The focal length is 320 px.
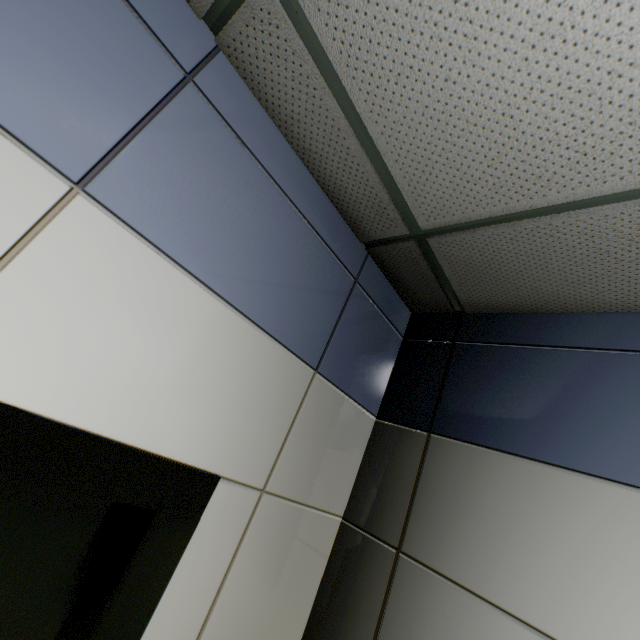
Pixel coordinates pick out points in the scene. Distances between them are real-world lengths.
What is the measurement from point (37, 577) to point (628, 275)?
206 centimetres

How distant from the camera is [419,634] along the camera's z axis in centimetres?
114

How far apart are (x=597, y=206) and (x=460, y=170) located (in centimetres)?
44

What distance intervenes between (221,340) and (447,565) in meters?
1.18

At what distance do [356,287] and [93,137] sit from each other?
1.13 metres

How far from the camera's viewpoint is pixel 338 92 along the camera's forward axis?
1035 millimetres

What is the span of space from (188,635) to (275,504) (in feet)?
1.42

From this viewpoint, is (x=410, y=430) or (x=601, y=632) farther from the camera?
(x=410, y=430)

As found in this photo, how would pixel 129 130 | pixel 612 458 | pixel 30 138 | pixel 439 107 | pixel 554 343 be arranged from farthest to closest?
pixel 554 343
pixel 612 458
pixel 439 107
pixel 129 130
pixel 30 138

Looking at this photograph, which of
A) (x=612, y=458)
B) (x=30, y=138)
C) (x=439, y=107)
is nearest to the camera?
(x=30, y=138)

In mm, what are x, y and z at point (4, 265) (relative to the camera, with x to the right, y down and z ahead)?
(-688, -119, 698)

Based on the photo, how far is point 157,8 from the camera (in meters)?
0.91

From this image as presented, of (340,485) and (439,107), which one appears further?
(340,485)

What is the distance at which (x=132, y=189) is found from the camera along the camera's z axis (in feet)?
2.87

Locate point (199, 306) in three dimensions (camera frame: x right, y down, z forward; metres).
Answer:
(-0.38, -0.04, 1.01)

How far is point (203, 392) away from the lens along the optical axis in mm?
1026

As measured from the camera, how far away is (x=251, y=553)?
1164 millimetres

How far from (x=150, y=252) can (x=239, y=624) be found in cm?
130

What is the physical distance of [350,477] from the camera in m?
1.57

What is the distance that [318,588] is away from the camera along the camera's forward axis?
4.65ft

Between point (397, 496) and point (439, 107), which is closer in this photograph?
point (439, 107)

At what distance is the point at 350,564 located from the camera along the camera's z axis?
1395 millimetres

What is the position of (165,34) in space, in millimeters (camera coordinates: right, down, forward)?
(-450, -831, 931)
